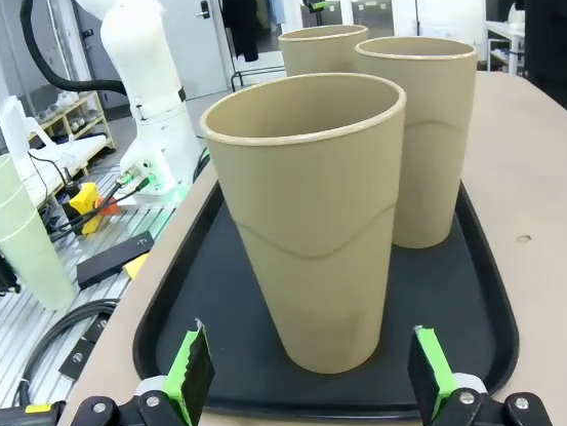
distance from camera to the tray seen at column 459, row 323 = 22 cm
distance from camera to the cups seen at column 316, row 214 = 13 cm
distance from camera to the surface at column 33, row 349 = 45 cm
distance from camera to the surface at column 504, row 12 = 305 cm
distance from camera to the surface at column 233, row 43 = 362 cm
